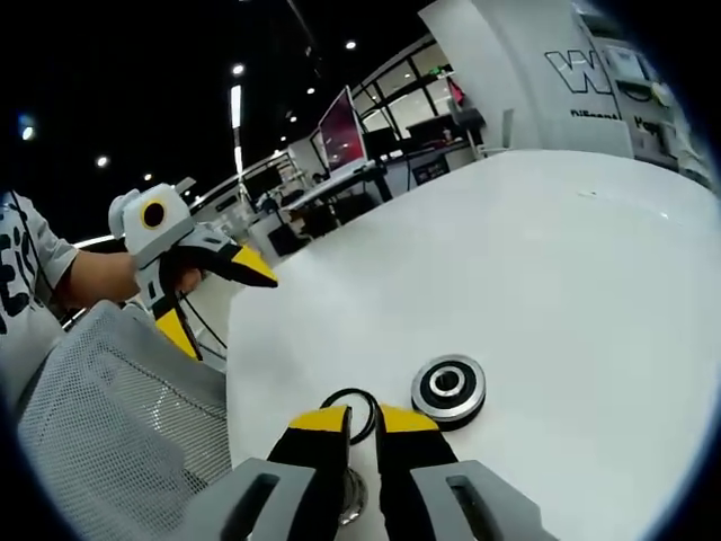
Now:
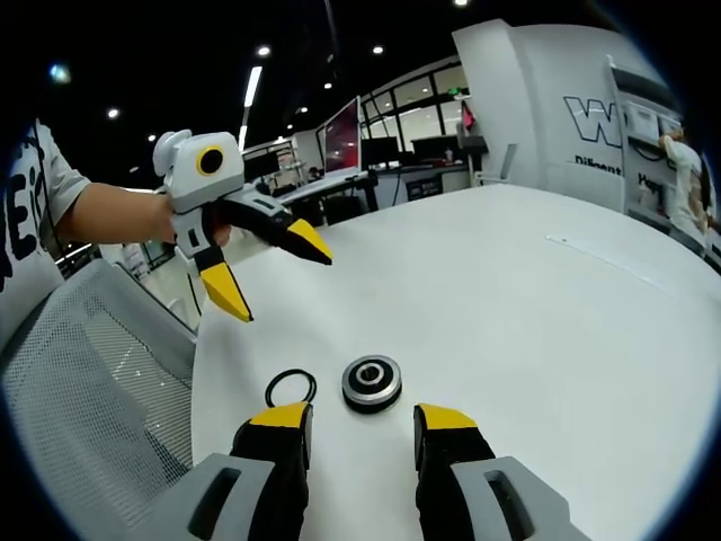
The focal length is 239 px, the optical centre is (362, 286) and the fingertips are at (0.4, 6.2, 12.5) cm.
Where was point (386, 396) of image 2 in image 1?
[471, 407]
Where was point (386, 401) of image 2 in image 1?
[471, 414]
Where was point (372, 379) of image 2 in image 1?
[451, 388]
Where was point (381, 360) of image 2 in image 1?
[456, 360]
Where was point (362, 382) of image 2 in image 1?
[439, 394]
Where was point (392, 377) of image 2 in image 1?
[475, 382]
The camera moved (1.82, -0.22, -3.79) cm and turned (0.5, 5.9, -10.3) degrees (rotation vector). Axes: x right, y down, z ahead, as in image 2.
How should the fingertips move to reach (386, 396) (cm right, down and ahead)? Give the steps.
Match in image 1: (471, 407)
Lens distortion: too large to triangulate
Estimated depth ≈ 14.2 cm
Right of the camera ≈ 1.5 cm
Down from the camera ≈ 7.1 cm
Offset = (right, down, depth) - fingertips = (1.5, 7.1, 14.2) - (0.4, 6.2, 12.5) = (1.1, 0.9, 1.7) cm
Between the fingers? no
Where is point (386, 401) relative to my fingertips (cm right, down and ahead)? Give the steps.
Match in image 1: (471, 414)
Lens distortion: too large to triangulate
Estimated depth ≈ 14.5 cm
Right of the camera ≈ 1.6 cm
Down from the camera ≈ 7.7 cm
Offset = (right, down, depth) - fingertips = (1.6, 7.7, 14.5) - (0.4, 6.2, 12.5) = (1.2, 1.5, 2.0) cm
Between the fingers? no
